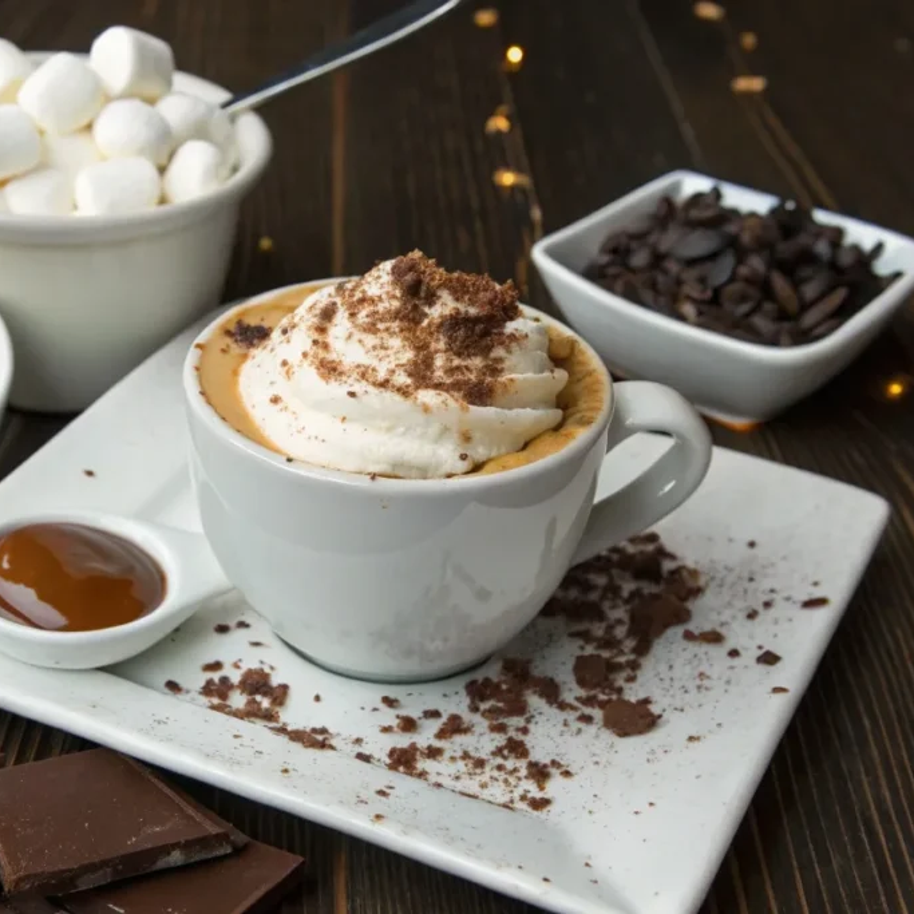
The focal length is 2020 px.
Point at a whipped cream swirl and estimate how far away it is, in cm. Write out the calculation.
Location: (403, 374)
Edge pixels: (238, 384), (562, 370)
Span in pixels = sqrt((562 - 238)^2 + (384 - 370)^2) = 324 px
Actual span ≈ 7.0 cm
Distance = focal length * actual span / span in pixels = 2020 * 7.0 / 324 = 43.6 cm
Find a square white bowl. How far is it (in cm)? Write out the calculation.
Location: (704, 349)
Edge pixels: (547, 287), (882, 328)
Span in pixels = sqrt((882 - 547)^2 + (328 - 287)^2) = 337 px
Actual span ≈ 9.5 cm
Distance = focal length * actual span / span in pixels = 2020 * 9.5 / 337 = 56.9 cm
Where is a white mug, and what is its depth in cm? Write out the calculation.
Location: (426, 531)
Edge pixels: (220, 557), (692, 491)
Span in pixels = sqrt((692 - 220)^2 + (557 - 491)^2) = 477 px
Actual span ≈ 10.4 cm
Distance = focal length * actual span / span in pixels = 2020 * 10.4 / 477 = 44.0 cm
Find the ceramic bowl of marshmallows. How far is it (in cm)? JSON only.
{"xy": [67, 198], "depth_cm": 55.2}
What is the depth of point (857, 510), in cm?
50.7
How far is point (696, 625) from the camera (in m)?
0.479
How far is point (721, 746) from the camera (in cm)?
44.0
